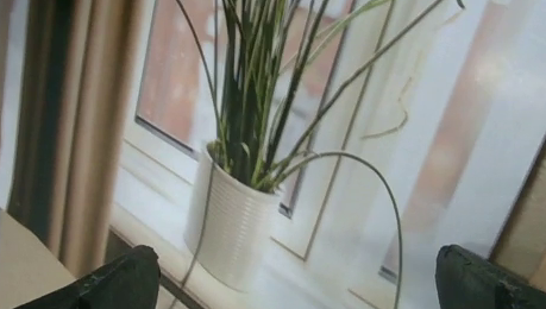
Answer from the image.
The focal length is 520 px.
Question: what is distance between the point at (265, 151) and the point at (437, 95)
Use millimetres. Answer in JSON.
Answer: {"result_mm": 69}

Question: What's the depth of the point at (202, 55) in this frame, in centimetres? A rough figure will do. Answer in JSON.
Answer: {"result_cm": 21}

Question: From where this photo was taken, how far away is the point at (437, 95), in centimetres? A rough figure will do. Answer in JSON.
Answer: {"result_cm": 15}

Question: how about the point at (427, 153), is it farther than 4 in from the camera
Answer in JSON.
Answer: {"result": true}

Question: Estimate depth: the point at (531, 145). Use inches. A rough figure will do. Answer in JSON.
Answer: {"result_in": 5}

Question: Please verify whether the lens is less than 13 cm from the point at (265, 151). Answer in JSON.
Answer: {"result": false}

